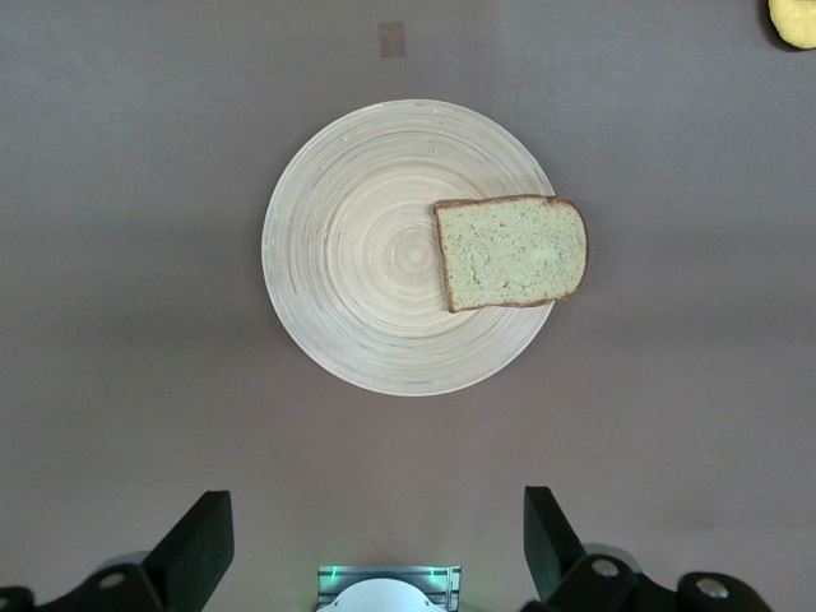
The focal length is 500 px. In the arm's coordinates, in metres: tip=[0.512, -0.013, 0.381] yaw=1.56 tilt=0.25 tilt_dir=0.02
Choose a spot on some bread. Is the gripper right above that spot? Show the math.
Bread: pixel (513, 250)
Going straight down, the gripper lands at: (397, 251)
Error right in the picture ≈ 0.115 m
Error up in the picture ≈ 0.006 m
Picture right, in the arm's axes = (cos(yaw), sin(yaw)) = (cos(1.56), sin(1.56)) = (0.011, 1.000)
Picture up, in the arm's axes = (-sin(yaw), cos(yaw)) = (-1.000, 0.011)
Move = error right · picture right + error up · picture up = 0.115 · (0.011, 1.000) + 0.006 · (-1.000, 0.011) = (-0.005, 0.115) m
Goal = tip + move = (0.512, -0.013) + (-0.005, 0.115) = (0.507, 0.102) m
Length of the move = √((-0.005)² + 0.115²) = 0.115 m
Lined up (within 0.02 m)? 0.115 ≥ 0.02, so no
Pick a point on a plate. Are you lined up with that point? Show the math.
Plate: pixel (371, 255)
Going straight down, the gripper lands at: (397, 251)
Error right in the picture ≈ -0.027 m
Error up in the picture ≈ -0.003 m
Picture right, in the arm's axes = (cos(yaw), sin(yaw)) = (cos(1.56), sin(1.56)) = (0.011, 1.000)
Picture up, in the arm's axes = (-sin(yaw), cos(yaw)) = (-1.000, 0.011)
Move = error right · picture right + error up · picture up = -0.027 · (0.011, 1.000) + (-0.003) · (-1.000, 0.011) = (0.003, -0.027) m
Goal = tip + move = (0.512, -0.013) + (0.003, -0.027) = (0.515, -0.040) m
Length of the move = √(0.003² + (-0.027)²) = 0.027 m
Lined up (within 0.02 m)? 0.027 ≥ 0.02, so no
